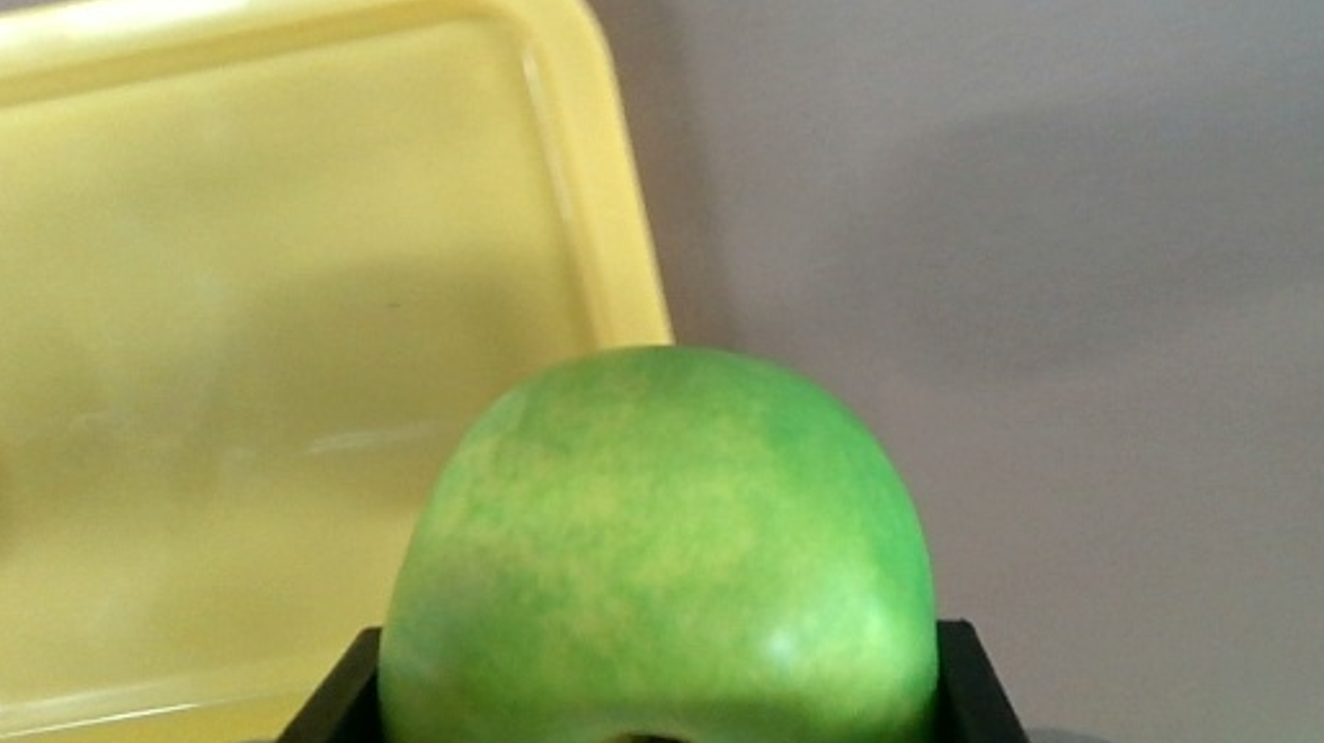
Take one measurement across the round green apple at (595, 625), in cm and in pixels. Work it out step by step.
Physical size ~ 7.2 cm
Opposite edges: (385, 625), (935, 625)
Apparent size = 935 - 385 = 550 px
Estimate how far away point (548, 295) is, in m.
0.289
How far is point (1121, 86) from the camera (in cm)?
27.4
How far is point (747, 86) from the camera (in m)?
0.272
